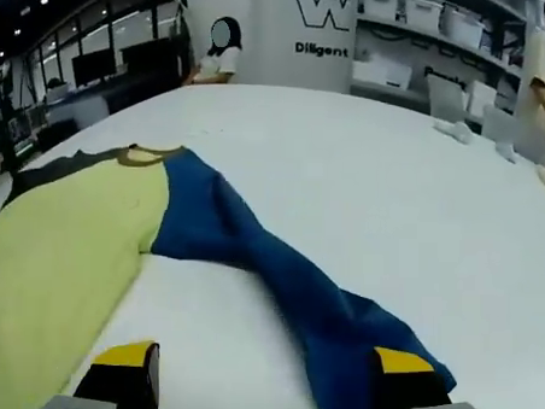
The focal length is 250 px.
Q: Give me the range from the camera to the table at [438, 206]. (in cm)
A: 30.0 centimetres
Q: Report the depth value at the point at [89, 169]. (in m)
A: 0.363 metres
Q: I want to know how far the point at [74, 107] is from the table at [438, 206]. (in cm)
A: 267.9 centimetres
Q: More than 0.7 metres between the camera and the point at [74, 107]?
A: yes
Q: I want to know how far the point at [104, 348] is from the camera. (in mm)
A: 135 millimetres
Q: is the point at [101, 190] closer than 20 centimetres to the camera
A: no
